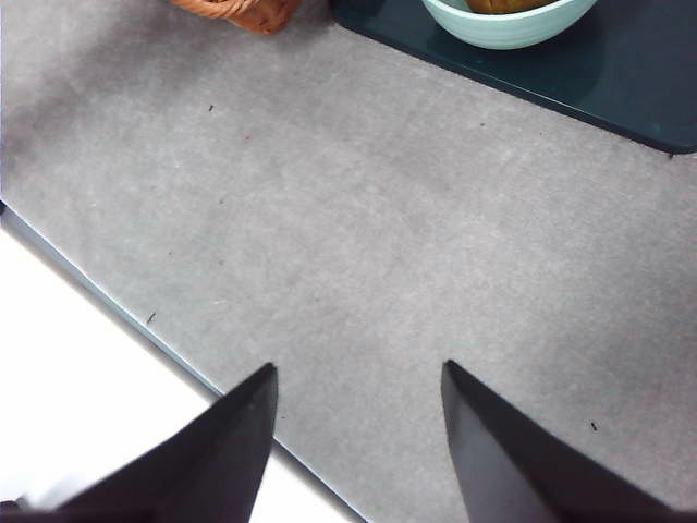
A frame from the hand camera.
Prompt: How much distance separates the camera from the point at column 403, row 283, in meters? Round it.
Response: It's roughly 0.29 meters from the lens.

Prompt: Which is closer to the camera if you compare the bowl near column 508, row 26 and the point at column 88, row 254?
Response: The bowl near column 508, row 26 is in front.

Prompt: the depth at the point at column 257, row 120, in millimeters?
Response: The camera is 350 millimeters from the point at column 257, row 120.

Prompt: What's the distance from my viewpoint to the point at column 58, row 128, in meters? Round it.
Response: 0.40 meters from the camera.

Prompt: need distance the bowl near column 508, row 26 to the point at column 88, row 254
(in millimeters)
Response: Roughly 316 millimeters in a straight line.

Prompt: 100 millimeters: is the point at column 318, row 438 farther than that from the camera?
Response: Yes.

